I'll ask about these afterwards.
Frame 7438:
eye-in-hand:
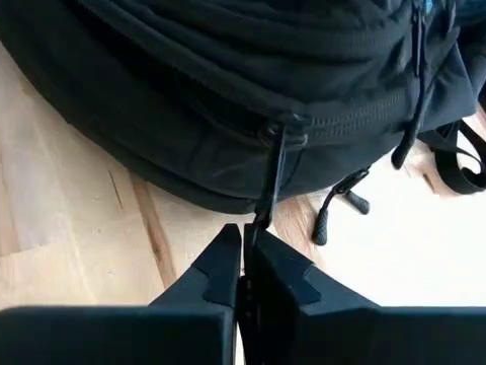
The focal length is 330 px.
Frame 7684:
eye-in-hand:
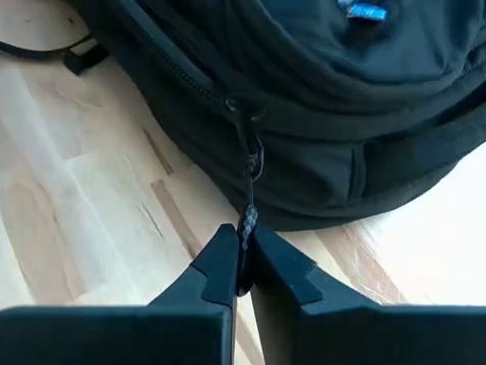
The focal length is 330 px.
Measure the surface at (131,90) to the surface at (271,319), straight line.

23.6 cm

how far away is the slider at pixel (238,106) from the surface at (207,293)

13.4 cm

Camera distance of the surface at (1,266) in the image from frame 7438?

14.6 cm

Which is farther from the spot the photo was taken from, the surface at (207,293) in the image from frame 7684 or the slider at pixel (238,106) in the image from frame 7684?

the slider at pixel (238,106) in the image from frame 7684

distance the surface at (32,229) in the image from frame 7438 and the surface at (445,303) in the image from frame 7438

32.2 cm

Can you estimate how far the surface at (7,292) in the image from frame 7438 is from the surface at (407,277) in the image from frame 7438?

28.4 cm

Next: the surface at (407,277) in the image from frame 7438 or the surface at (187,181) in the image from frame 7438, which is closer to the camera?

the surface at (187,181) in the image from frame 7438

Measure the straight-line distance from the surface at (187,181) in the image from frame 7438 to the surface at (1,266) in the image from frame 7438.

10.2 cm

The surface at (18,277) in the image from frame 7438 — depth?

14.8 cm

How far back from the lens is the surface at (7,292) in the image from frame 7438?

14.4 cm

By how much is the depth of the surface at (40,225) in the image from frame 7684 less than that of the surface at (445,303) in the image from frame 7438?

9.9 cm

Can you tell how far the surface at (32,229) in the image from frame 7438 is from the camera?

15.7 cm

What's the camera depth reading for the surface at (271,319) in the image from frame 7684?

7.5 cm

